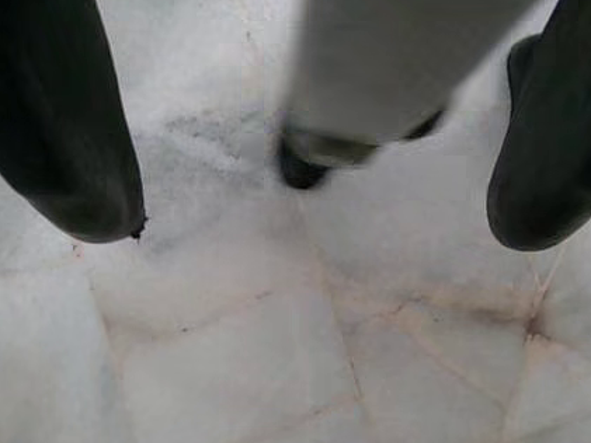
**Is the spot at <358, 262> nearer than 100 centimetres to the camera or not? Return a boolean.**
true

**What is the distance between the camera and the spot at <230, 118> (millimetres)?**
Close to 649 millimetres.

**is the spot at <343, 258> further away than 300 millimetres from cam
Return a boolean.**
true

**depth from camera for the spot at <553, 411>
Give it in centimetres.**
60.5 centimetres.

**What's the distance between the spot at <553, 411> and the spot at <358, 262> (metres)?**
I'd say 0.278 metres.

